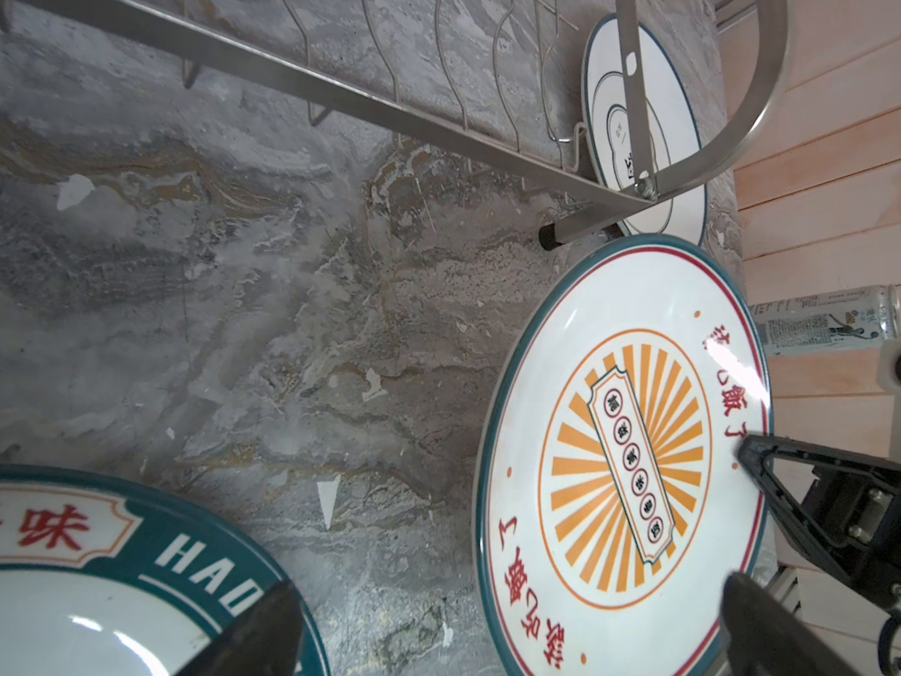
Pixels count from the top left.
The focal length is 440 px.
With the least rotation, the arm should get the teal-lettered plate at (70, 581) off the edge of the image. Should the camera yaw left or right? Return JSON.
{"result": "right"}
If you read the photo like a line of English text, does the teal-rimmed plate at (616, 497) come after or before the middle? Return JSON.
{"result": "after"}
